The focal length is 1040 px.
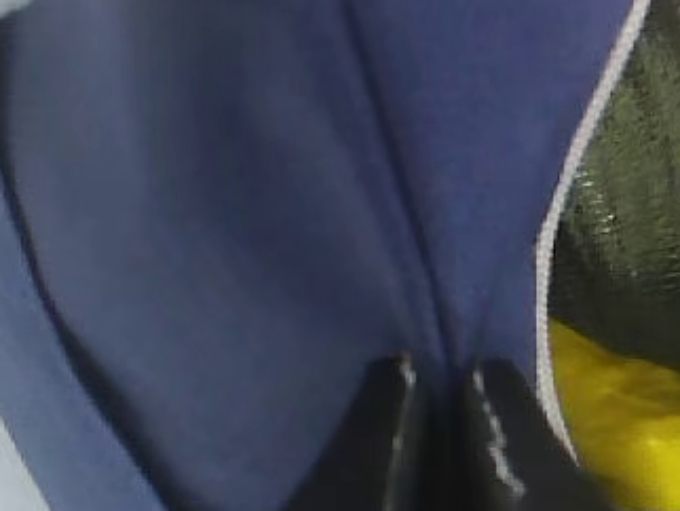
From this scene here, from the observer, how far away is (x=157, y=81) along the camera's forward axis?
0.401 ft

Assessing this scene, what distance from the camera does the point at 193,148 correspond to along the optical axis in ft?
0.402

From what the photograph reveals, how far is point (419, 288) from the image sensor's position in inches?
4.26

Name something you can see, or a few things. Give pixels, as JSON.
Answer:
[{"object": "banana", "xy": [659, 429]}]

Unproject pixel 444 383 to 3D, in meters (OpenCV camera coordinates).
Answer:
(0.011, 0.013, 0.109)

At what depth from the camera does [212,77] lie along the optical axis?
11.7 cm

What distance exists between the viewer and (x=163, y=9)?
118mm

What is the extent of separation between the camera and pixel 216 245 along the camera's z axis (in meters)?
0.126

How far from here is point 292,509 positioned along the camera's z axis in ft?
0.286

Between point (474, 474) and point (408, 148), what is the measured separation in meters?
0.033

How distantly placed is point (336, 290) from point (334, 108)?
20 mm

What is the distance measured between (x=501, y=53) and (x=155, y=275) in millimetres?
54

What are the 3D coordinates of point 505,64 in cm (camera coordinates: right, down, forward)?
(1.8, -2.1, 11.2)

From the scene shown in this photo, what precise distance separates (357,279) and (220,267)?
2.1cm

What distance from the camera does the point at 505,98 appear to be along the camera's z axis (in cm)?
11.2
